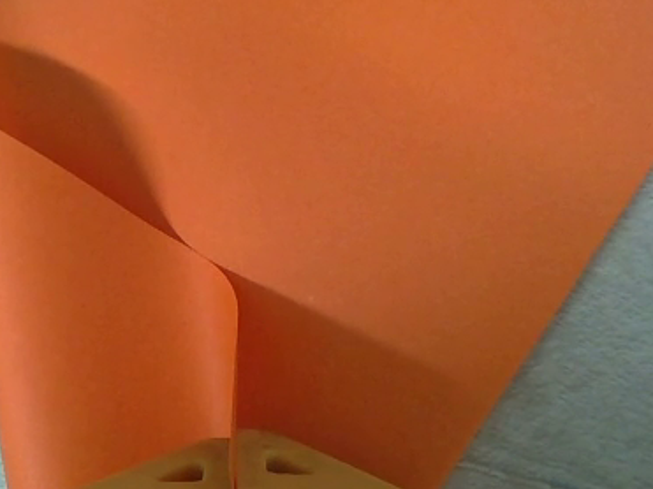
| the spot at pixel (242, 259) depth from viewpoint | 10 centimetres |
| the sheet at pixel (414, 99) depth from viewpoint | 9 centimetres |
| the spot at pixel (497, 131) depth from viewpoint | 9 centimetres |
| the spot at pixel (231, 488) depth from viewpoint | 8 centimetres |
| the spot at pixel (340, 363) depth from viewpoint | 9 centimetres |
